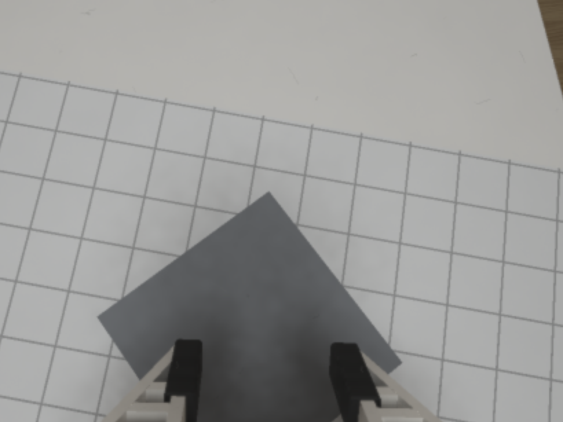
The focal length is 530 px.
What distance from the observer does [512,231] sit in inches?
10.88

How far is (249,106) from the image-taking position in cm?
27.3

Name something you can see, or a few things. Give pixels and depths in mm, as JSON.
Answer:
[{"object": "tile", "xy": [249, 341], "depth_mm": 248}]

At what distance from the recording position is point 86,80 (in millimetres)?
264

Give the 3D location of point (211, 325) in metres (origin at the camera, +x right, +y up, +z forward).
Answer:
(-0.033, -0.053, 0.247)

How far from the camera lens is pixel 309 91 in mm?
278

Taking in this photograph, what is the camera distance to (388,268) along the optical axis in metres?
0.27

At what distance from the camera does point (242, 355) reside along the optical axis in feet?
0.81

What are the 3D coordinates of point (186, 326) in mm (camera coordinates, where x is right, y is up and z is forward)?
(-45, -54, 245)

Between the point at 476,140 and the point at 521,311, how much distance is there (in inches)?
3.43

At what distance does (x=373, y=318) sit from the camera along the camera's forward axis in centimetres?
25.9

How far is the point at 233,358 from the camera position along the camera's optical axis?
0.804 ft
